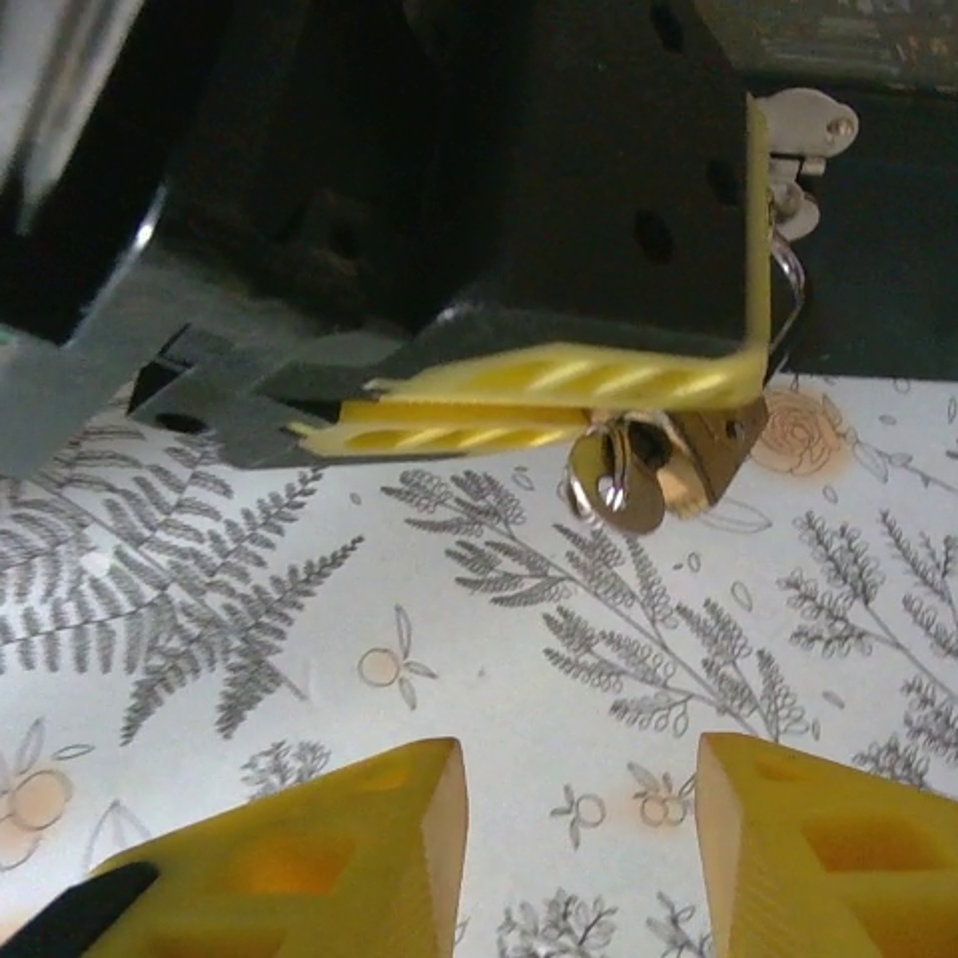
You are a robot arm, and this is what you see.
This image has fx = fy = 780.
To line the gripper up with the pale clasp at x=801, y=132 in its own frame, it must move 6.9 cm up.
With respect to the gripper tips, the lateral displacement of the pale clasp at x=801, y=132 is 4.0 cm to the right.
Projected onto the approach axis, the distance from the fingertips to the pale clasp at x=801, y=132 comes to 8.1 cm.
